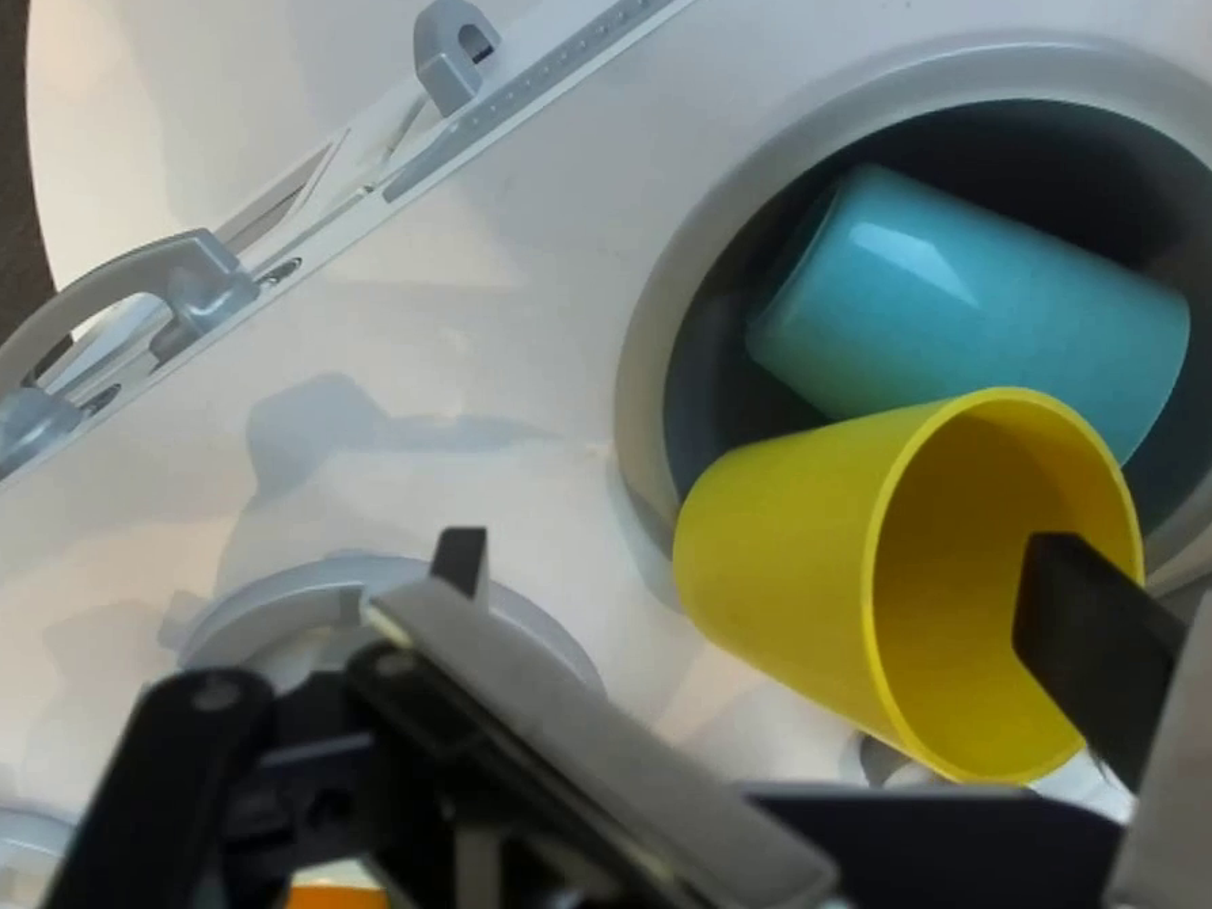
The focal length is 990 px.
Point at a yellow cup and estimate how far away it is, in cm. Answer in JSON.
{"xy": [863, 520], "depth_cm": 18.1}
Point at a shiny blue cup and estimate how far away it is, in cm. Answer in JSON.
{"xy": [935, 303], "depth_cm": 23.2}
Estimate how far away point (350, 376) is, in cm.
23.8
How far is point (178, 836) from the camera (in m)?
0.082
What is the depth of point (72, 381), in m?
0.370
